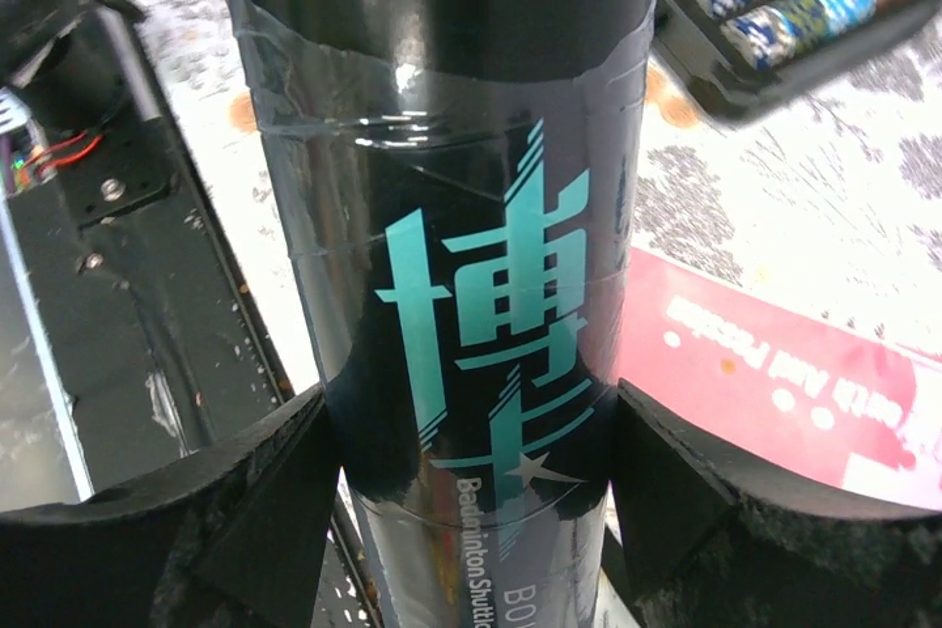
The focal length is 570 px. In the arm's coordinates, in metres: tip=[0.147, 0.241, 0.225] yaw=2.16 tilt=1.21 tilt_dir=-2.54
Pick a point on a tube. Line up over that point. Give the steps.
Tube: pixel (449, 107)
Going straight down, the gripper lands at: (473, 389)
Offset right in the picture: about -0.001 m
Offset up in the picture: about 0.019 m
Picture right, in the arm's axes = (cos(yaw), sin(yaw)) = (cos(2.16), sin(2.16)) = (-0.556, 0.831)
Picture up, in the arm's axes = (-sin(yaw), cos(yaw)) = (-0.831, -0.556)
Move = offset right * picture right + offset up * picture up = -0.001 * (-0.556, 0.831) + 0.019 * (-0.831, -0.556) = (-0.015, -0.011) m
New position = tip + move = (0.147, 0.241) + (-0.015, -0.011) = (0.132, 0.230) m
Length of the move = sqrt((-0.015)^2 + (-0.011)^2) = 0.019 m
Lined up before the move (within 0.02 m)? 0.019 < 0.02, so yes
